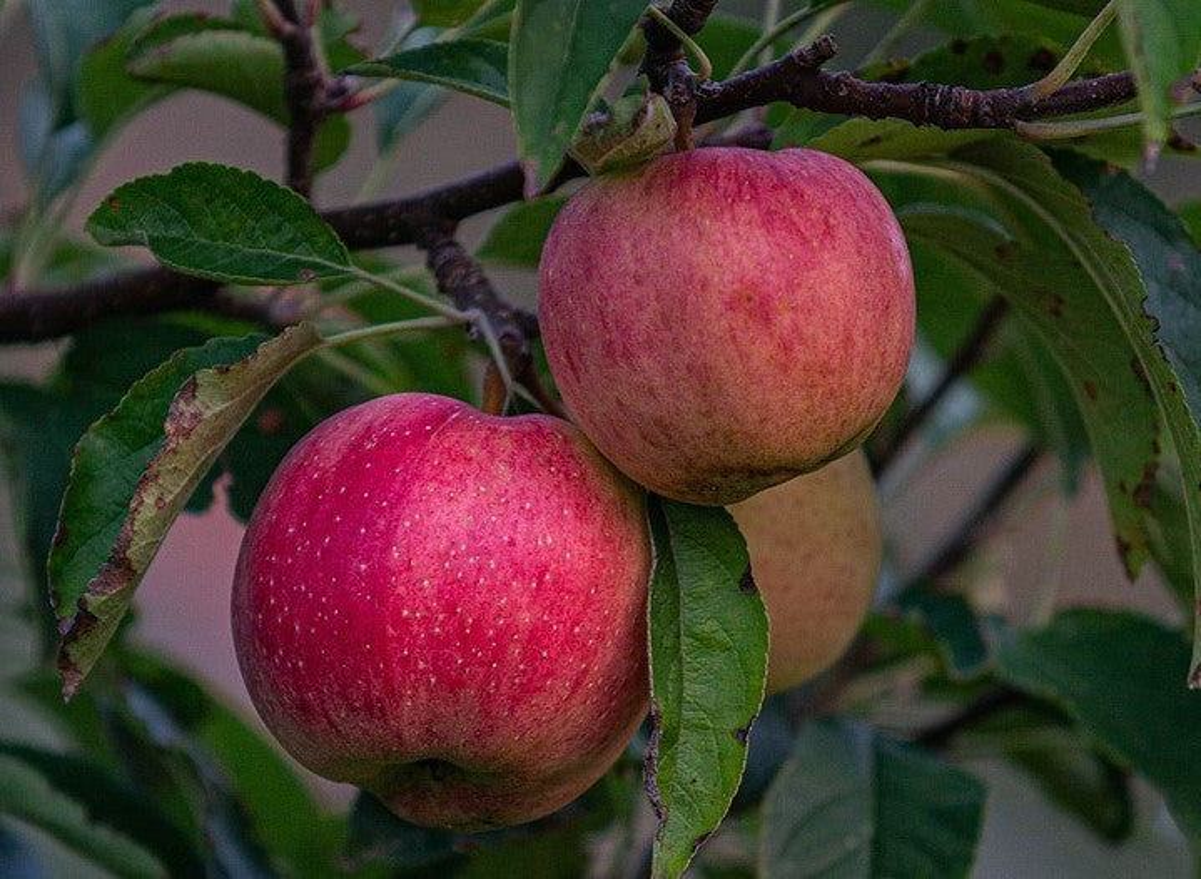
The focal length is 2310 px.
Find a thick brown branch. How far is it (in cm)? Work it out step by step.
Position in the image: (901, 97)
Edges: (704, 91), (1131, 97)
Size in pixels = sqrt((1131 - 704)**2 + (97 - 91)**2) = 427 px
Physical size ~ 7.2 cm
Distance = focal length * physical size / size in pixels = 2310 * 7.2 / 427 = 39.0 cm
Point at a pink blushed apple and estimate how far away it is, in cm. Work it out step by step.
Position in the image: (446, 609)
Edges: (313, 431), (583, 789)
Size in pixels = sqrt((583 - 313)**2 + (789 - 431)**2) = 448 px
Physical size ~ 7.6 cm
Distance = focal length * physical size / size in pixels = 2310 * 7.6 / 448 = 39.2 cm
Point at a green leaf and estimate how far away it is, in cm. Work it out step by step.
Position in the image: (149, 478)
Edges: (59, 665), (299, 325)
Size in pixels = sqrt((299 - 59)**2 + (665 - 325)**2) = 416 px
Physical size ~ 7.2 cm
Distance = focal length * physical size / size in pixels = 2310 * 7.2 / 416 = 40.0 cm
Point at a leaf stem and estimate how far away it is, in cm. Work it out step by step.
Position in the image: (390, 330)
Edges: (323, 340), (470, 318)
Size in pixels = sqrt((470 - 323)**2 + (340 - 318)**2) = 149 px
Physical size ~ 2.7 cm
Distance = focal length * physical size / size in pixels = 2310 * 2.7 / 149 = 41.9 cm
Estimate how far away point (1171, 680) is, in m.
0.55
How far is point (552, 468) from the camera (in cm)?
39.8
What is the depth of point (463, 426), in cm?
40.1
